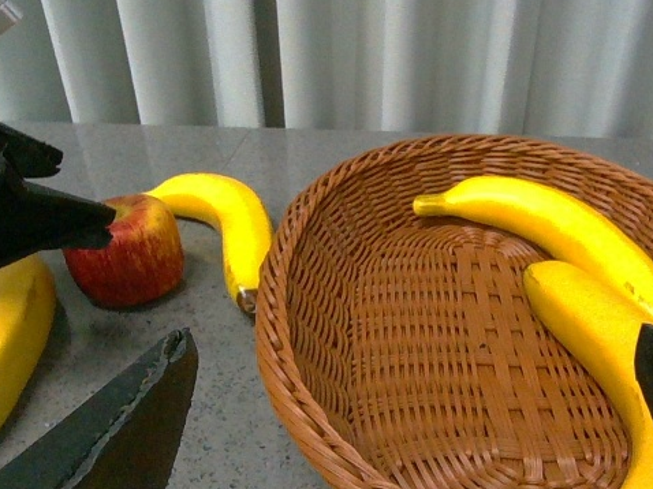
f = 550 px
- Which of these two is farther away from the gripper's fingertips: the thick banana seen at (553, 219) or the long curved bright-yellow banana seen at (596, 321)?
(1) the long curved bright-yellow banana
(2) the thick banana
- (2)
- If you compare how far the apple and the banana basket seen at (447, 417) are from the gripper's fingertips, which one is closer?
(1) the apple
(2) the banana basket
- (2)
